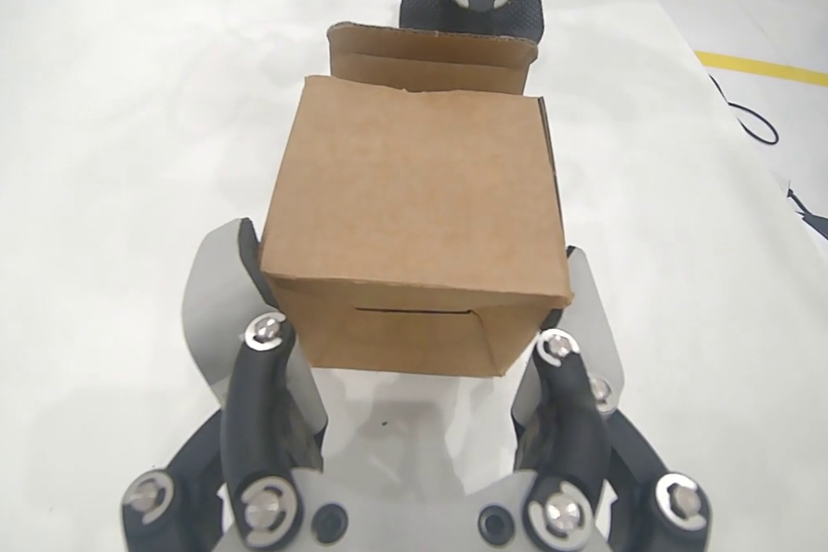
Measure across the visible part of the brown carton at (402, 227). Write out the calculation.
Physical size ~ 7.6 cm
Endpoints: (267, 217), (564, 241)
Size in the image = sqrt((564 - 267)**2 + (241 - 217)**2) = 298 px
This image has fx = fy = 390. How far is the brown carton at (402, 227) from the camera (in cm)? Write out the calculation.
Depth = focal length * physical size / size in the image = 390 * 7.6 / 298 = 9.9 cm
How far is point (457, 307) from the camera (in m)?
0.098
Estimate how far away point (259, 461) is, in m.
0.064
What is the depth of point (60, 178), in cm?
19.1
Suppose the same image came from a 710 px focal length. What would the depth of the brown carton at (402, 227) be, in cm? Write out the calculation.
Depth = focal length * physical size / size in the image = 710 * 7.6 / 298 = 18.1 cm
